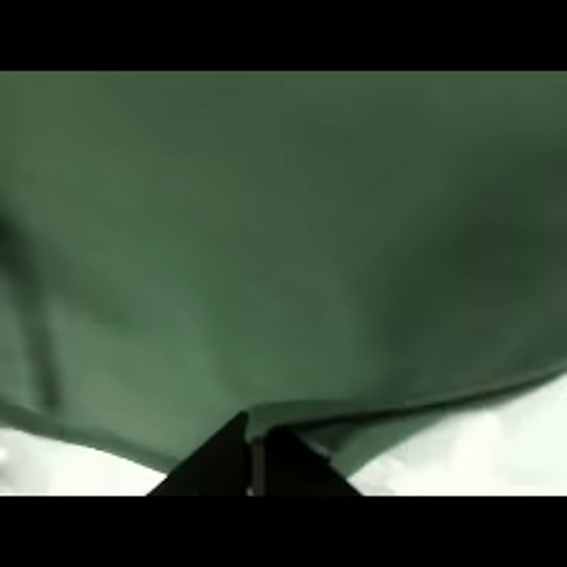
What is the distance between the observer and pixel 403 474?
8.72 inches

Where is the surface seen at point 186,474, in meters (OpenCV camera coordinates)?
(-0.015, 0.039, 0.142)

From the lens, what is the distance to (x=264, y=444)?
6.54 inches

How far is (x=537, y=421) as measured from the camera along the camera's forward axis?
0.591ft

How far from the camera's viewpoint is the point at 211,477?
14.0 centimetres

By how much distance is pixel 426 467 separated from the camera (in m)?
0.213

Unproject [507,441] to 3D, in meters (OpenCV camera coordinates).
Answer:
(0.085, 0.041, 0.189)

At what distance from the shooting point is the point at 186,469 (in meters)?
0.145

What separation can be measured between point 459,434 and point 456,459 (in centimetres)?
1.1

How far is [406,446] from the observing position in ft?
0.706

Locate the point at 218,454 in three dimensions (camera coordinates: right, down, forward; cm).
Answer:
(-0.7, 3.7, 15.6)

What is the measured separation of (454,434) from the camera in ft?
0.658

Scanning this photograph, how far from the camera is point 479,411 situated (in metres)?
0.191
